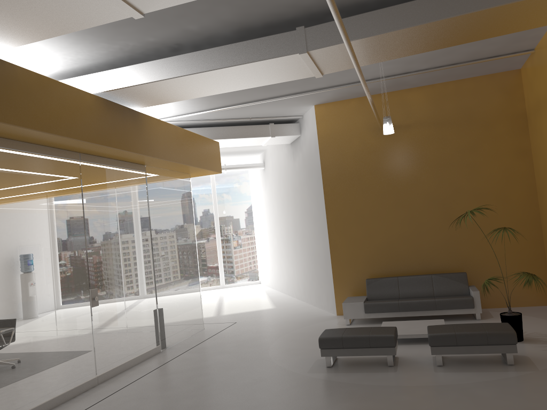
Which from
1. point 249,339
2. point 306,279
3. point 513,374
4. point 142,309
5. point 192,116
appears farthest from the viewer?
point 306,279

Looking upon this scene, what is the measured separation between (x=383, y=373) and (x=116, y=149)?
474 cm

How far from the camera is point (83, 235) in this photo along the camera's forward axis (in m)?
6.67

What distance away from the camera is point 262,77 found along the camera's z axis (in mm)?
6552

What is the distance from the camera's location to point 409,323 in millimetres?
7825

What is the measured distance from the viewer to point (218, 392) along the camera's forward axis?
5.76 metres

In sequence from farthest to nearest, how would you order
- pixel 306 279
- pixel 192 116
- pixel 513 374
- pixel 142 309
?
pixel 306 279, pixel 192 116, pixel 142 309, pixel 513 374

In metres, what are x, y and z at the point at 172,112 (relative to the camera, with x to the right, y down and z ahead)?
(-2.06, -1.88, 9.67)

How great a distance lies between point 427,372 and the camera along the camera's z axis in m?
5.71

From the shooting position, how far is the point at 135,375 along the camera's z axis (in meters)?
6.92

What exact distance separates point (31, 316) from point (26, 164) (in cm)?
184

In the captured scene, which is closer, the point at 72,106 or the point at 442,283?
the point at 72,106

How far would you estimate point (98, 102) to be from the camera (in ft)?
21.4

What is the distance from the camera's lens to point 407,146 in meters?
9.60

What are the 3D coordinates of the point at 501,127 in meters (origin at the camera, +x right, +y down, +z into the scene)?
(4.38, -1.49, 9.11)

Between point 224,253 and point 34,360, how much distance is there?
12.0m

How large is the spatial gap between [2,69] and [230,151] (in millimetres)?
9796

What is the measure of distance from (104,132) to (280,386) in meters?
4.12

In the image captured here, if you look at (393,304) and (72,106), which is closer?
(72,106)

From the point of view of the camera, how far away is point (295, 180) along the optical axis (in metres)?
12.1

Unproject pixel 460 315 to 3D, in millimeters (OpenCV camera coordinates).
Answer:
(3440, 2037, 8704)

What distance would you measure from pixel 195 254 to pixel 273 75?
185 inches
